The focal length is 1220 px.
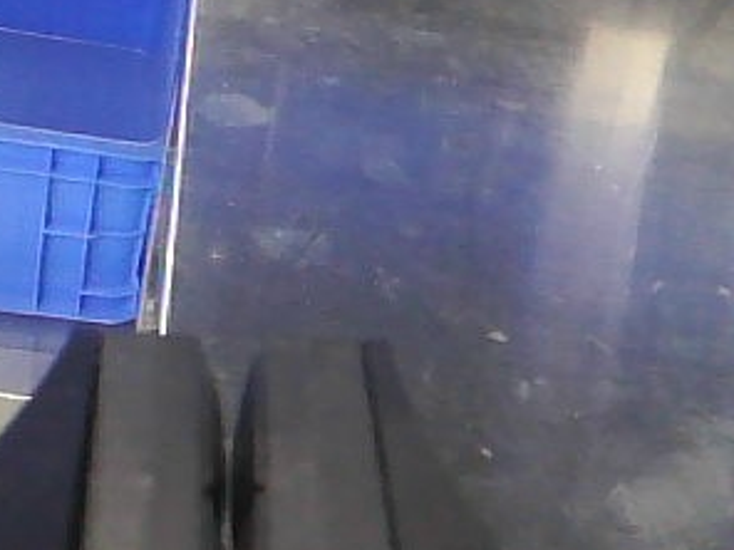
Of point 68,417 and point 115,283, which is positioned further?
point 115,283

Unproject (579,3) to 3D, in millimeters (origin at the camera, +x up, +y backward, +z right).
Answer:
(107, -490, 83)

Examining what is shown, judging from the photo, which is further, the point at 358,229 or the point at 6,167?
the point at 6,167

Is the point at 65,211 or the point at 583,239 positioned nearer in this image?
the point at 583,239

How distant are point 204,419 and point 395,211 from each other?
283mm

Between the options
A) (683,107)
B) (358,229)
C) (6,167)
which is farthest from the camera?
(6,167)

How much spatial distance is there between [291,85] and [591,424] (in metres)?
0.150

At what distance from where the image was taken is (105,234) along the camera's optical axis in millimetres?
774

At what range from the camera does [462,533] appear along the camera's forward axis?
0.096 meters

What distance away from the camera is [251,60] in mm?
420

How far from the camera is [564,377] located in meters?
0.358

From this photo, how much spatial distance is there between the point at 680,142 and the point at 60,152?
394 millimetres

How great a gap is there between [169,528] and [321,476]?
0.043 feet

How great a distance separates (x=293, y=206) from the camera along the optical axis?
37.7 cm

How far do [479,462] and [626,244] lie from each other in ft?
0.348

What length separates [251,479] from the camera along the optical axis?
3.95 inches

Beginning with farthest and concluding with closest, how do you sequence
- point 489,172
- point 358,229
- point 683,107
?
point 683,107 → point 489,172 → point 358,229

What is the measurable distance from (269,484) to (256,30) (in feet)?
1.148

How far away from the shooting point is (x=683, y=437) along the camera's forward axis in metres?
0.354

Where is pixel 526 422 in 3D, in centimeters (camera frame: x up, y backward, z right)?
(-3.9, -34.4, 4.2)

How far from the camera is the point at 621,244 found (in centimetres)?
40.2

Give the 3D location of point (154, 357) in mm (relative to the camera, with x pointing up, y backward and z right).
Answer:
(-8, -114, -20)

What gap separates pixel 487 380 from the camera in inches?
13.78
